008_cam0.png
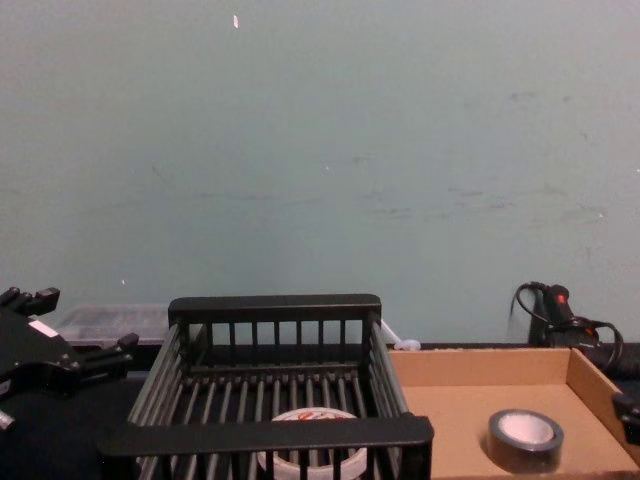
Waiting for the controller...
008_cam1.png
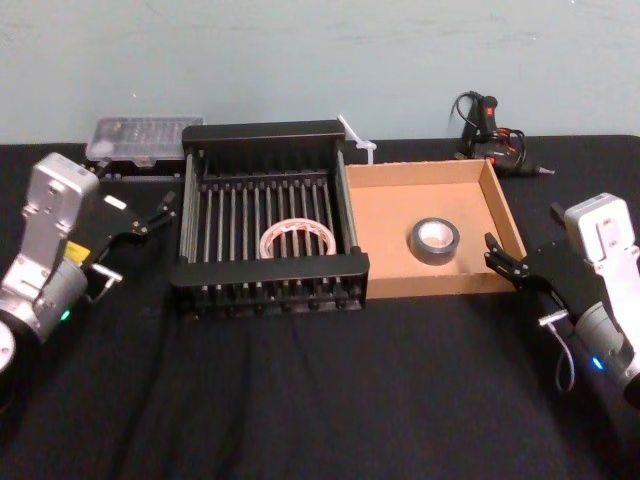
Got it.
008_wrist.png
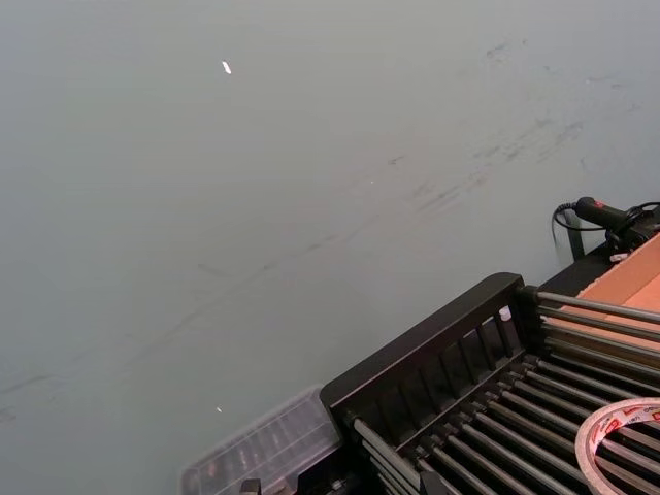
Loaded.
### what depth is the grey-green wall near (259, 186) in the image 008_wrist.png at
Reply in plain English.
Roughly 42.9 cm.

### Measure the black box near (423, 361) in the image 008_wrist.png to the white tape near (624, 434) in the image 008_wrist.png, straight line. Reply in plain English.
16.5 cm or so.

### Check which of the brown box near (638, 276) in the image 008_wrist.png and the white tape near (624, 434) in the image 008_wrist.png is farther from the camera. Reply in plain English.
My answer is the brown box.

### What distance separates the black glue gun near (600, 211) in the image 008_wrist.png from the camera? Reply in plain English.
About 55.4 cm from the camera.

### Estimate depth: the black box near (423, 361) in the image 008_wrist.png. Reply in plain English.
Roughly 40.1 cm.

